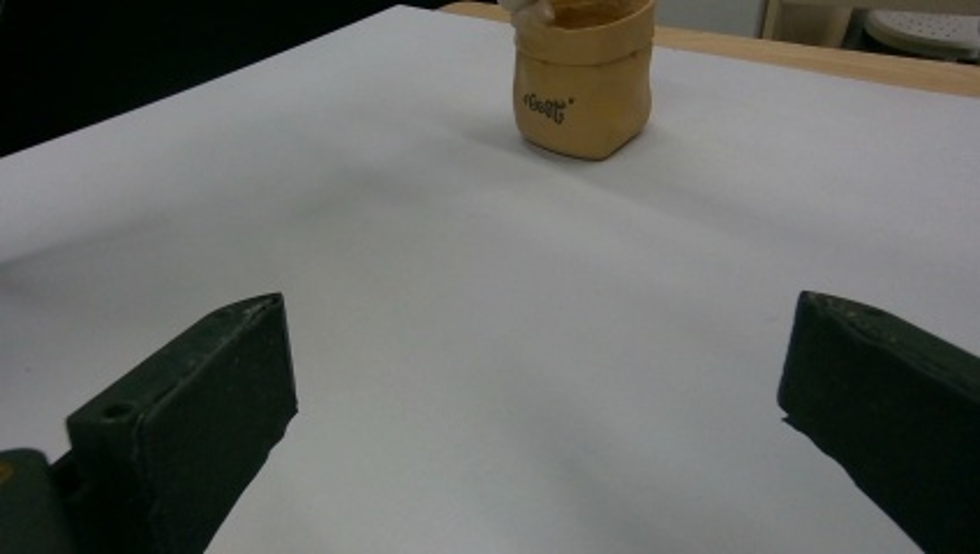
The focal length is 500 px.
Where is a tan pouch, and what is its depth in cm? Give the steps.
Pixel: (583, 100)
Edges: (516, 75), (648, 80)
Span in the image = √((648 − 516)² + (80 − 75)²) = 132 px
True span ≈ 7.5 cm
Depth = focal length × true span ÷ span in the image = 500 × 7.5 ÷ 132 = 28.4 cm
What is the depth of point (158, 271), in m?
0.293
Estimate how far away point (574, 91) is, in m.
0.274
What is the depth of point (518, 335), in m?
0.211
